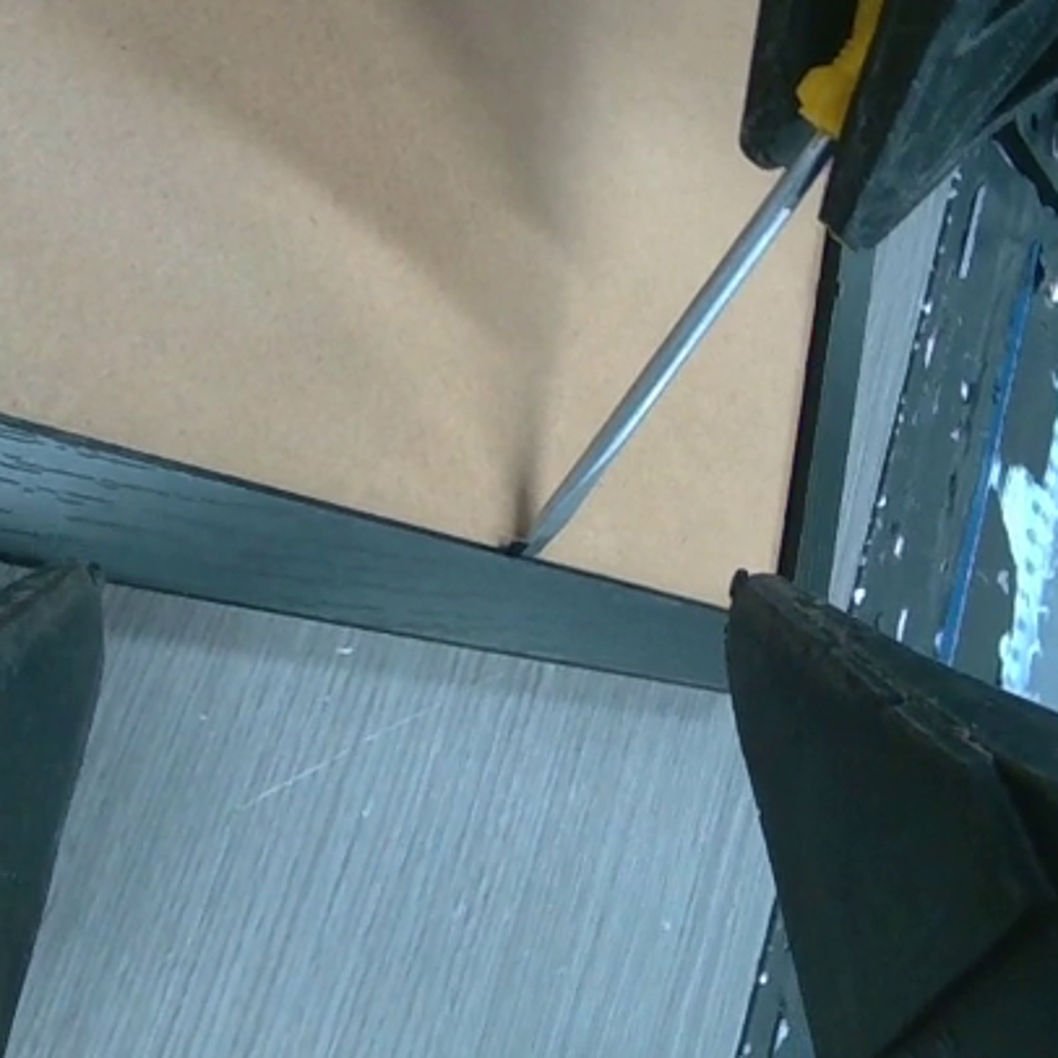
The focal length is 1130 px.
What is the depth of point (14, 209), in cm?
15.5
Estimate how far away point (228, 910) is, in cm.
20.1
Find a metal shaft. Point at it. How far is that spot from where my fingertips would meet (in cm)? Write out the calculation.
Where the fingertips would meet: pixel (410, 588), depth ≈ 14.9 cm
Metal shaft: pixel (809, 165), depth ≈ 18.7 cm
Forward = object depth - fingertip depth = 18.7 - 14.9 = 3.8 cm
Right of the fingertips ≈ 6.6 cm
Down from the fingertips ≈ -6.6 cm
Distance = √(forward² + right² + down²) = √(3.8² + 6.6² + (-6.6)²) = 10.1 cm
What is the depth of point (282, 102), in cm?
18.2
